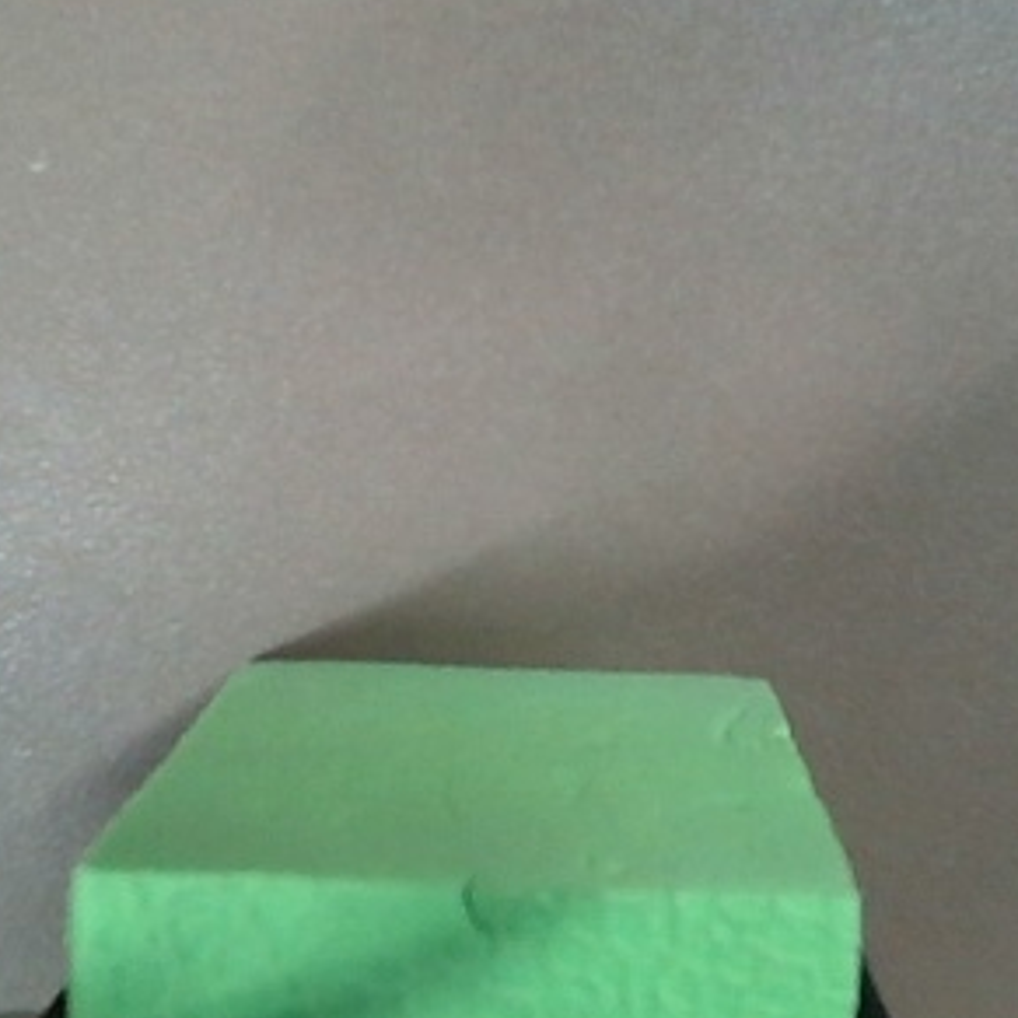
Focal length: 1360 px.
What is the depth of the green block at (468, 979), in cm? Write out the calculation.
Actual size: about 5.9 cm
Opposite edges: (71, 979), (855, 979)
Size in the image = 855 - 71 = 784 px
Depth = focal length * actual size / size in the image = 1360 * 5.9 / 784 = 10.2 cm
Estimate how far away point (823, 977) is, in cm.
10.2
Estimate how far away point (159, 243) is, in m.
0.15
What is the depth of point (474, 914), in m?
0.10
